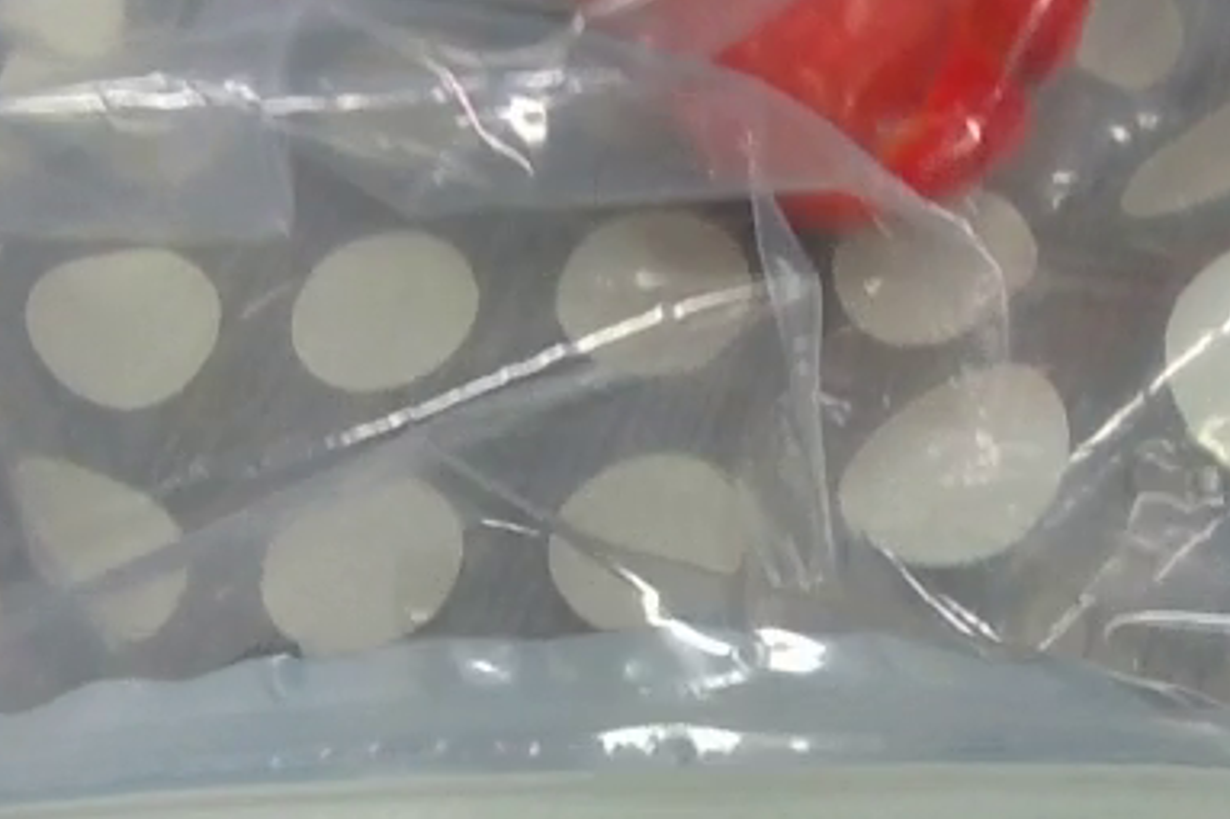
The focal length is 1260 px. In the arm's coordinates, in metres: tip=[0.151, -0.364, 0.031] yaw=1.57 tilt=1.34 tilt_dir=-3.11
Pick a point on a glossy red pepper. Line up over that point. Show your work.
Glossy red pepper: at (920, 46)
Where the gripper would land: (636, 698)
Gap right in the picture ≈ 0.040 m
Gap up in the picture ≈ 0.082 m
Picture right, in the arm's axes = (cos(yaw), sin(yaw)) = (cos(1.57), sin(1.57)) = (0.001, 1.000)
Picture up, in the arm's axes = (-sin(yaw), cos(yaw)) = (-1.000, 0.001)
Move = gap right · picture right + gap up · picture up = 0.040 · (0.001, 1.000) + 0.082 · (-1.000, 0.001) = (-0.082, 0.040) m
Goal = tip + move = (0.151, -0.364) + (-0.082, 0.040) = (0.069, -0.324) m
Length of the move = √((-0.082)² + 0.040²) = 0.091 m
Lined up before moving (within 0.02 m)? 0.091 ≥ 0.02, so no
